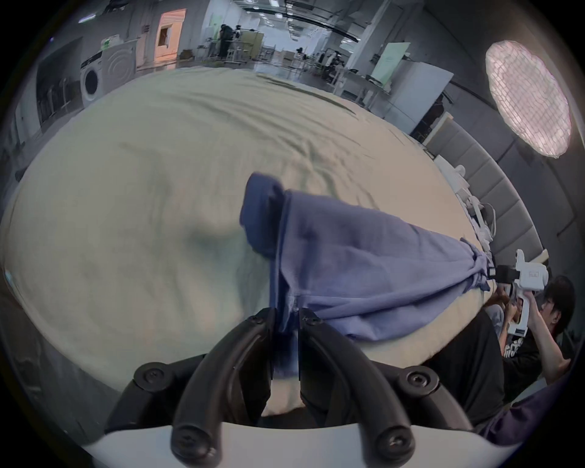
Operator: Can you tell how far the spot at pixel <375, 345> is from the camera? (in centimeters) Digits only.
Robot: 13.4
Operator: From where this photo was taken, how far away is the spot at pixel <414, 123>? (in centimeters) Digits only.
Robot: 196.9
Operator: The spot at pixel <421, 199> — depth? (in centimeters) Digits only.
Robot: 32.9
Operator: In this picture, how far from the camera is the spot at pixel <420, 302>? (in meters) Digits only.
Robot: 0.165
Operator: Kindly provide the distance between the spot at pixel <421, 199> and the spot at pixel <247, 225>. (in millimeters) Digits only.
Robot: 399
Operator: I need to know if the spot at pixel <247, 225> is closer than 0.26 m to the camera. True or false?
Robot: true
